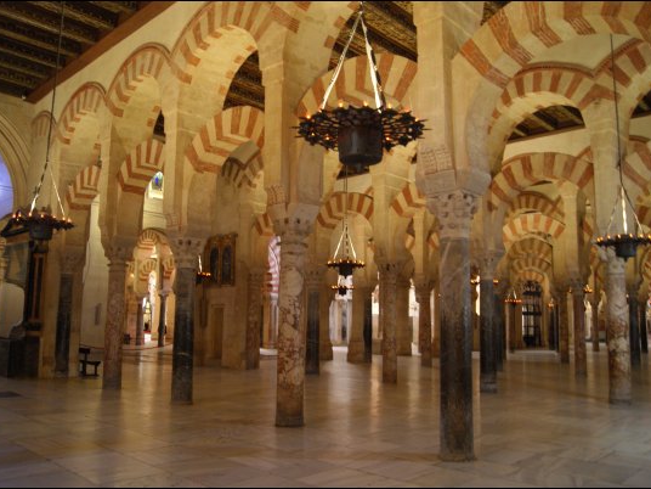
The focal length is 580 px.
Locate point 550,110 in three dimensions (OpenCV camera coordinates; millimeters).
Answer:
(3880, -2313, 10115)

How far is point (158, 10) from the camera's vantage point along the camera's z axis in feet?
24.3

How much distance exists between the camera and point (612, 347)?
23.0ft

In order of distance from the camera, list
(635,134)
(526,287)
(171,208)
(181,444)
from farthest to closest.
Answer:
(526,287), (635,134), (171,208), (181,444)

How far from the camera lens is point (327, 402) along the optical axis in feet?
22.3

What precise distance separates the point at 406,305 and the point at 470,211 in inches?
469

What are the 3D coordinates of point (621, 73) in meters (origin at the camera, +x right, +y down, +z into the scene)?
(3.58, -2.07, 7.13)

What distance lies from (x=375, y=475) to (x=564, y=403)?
4079mm

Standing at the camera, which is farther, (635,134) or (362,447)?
(635,134)

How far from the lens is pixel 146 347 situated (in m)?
18.1

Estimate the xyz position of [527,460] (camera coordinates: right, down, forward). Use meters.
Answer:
(1.40, 1.50, 4.07)

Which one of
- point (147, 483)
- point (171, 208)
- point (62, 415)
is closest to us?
point (147, 483)

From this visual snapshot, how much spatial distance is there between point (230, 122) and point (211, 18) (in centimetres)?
113

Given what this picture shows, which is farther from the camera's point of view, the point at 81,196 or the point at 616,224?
the point at 81,196

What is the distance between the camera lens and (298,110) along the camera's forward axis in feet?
18.7

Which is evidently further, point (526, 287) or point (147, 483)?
point (526, 287)

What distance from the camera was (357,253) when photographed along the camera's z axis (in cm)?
1558

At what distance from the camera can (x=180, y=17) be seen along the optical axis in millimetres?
6996

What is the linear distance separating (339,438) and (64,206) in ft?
22.4

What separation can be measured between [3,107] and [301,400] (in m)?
7.91

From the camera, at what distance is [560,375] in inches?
410

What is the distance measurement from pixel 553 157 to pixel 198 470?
306 inches

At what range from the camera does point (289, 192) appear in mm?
5506
